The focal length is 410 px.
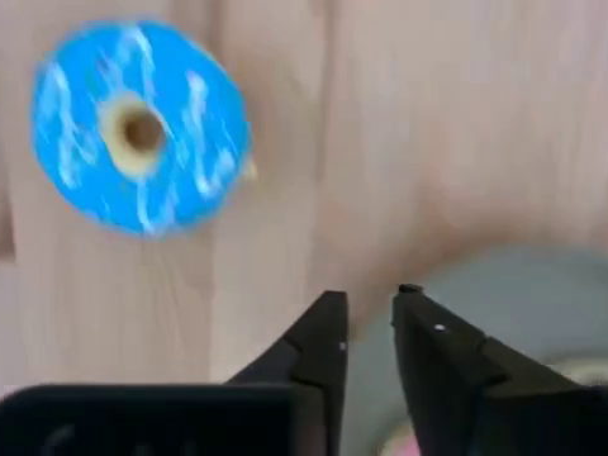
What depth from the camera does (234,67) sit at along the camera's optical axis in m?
0.188

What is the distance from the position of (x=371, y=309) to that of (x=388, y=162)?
0.260 ft

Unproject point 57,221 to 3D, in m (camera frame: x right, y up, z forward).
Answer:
(-0.123, 0.003, 0.210)

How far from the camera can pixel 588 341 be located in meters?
0.227

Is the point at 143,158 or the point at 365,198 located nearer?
the point at 143,158

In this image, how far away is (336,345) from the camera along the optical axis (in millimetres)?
71

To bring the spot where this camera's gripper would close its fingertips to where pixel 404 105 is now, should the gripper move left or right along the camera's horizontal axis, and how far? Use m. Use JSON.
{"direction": "right", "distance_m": 0.031}

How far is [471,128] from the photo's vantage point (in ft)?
0.635

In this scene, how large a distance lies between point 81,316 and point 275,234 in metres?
0.115

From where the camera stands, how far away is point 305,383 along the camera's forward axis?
0.058 m

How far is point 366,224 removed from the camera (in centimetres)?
20.9

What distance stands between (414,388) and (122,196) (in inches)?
5.17

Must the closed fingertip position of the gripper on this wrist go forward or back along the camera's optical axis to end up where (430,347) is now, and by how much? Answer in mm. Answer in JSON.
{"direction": "back", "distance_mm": 34}

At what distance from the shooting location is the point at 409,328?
0.085 m

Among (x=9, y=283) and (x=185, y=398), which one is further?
(x=9, y=283)

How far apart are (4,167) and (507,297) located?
0.264 meters

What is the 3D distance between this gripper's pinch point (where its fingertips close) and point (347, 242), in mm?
104

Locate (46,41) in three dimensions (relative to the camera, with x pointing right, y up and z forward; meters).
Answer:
(-0.112, 0.081, 0.183)

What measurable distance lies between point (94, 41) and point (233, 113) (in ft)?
0.174

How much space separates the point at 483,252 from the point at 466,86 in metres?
0.085

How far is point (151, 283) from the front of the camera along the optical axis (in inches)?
8.73

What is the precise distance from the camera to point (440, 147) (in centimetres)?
19.6

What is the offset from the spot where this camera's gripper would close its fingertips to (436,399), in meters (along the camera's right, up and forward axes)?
(0.007, -0.012, -0.037)

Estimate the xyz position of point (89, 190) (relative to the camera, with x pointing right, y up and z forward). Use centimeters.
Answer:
(-8.3, 1.5, 16.3)

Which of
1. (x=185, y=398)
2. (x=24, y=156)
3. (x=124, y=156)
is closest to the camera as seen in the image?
(x=185, y=398)

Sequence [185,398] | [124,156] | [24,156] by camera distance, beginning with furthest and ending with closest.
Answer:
[24,156] → [124,156] → [185,398]
